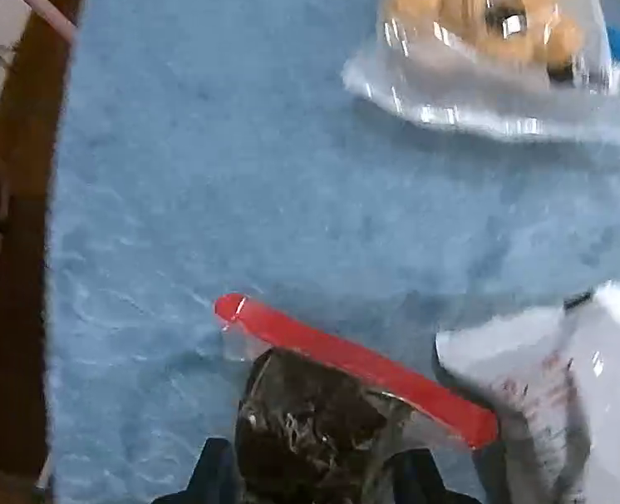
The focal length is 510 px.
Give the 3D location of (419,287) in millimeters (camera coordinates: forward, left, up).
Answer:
(169, -37, -11)

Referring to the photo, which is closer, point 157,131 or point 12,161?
point 157,131

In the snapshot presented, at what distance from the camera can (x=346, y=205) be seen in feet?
0.58

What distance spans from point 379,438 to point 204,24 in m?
0.18

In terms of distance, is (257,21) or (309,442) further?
(257,21)

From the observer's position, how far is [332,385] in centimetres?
12.2

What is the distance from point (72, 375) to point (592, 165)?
0.21 meters

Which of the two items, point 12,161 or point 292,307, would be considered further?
point 12,161

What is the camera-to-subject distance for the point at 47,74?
995 mm

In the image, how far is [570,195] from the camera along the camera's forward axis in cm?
18.1

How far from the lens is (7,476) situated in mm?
723

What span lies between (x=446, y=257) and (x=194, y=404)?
0.321 ft

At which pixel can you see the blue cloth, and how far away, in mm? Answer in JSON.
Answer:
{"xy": [212, 135], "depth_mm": 185}

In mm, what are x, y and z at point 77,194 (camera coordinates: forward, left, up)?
(179, 87, 24)

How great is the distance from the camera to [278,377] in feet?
0.42

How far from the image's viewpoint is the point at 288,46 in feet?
0.65

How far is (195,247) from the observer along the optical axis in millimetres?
172

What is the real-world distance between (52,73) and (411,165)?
1.08 meters
